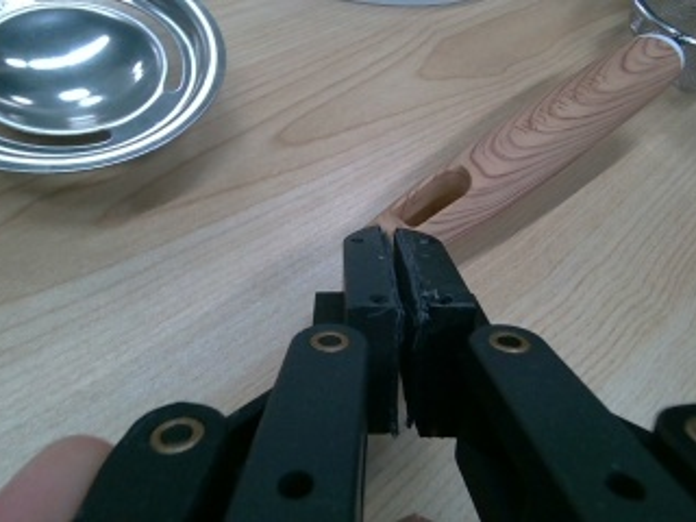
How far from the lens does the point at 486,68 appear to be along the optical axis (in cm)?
16.7

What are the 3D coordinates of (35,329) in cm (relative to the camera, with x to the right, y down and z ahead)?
(-6.1, 1.3, 9.0)

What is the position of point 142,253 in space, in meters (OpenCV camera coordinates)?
(-0.045, -0.002, 0.103)

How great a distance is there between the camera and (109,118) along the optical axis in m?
0.11

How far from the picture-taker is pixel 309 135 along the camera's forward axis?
0.430ft

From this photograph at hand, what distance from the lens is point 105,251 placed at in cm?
10.1

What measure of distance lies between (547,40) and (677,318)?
0.380ft

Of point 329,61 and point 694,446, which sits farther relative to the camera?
point 329,61

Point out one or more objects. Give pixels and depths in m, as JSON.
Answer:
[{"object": "handle", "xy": [533, 135], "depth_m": 0.126}]

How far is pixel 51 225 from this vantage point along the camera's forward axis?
10.1cm

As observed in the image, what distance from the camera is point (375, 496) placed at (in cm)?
9.2

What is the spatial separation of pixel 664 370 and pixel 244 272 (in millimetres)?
111

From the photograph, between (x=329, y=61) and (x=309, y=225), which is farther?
(x=329, y=61)

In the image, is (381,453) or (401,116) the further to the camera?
(401,116)

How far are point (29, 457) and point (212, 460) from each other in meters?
0.05

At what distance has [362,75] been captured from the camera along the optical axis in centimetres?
14.8

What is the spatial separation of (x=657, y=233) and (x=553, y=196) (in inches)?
1.43

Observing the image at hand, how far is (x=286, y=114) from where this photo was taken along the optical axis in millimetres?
133
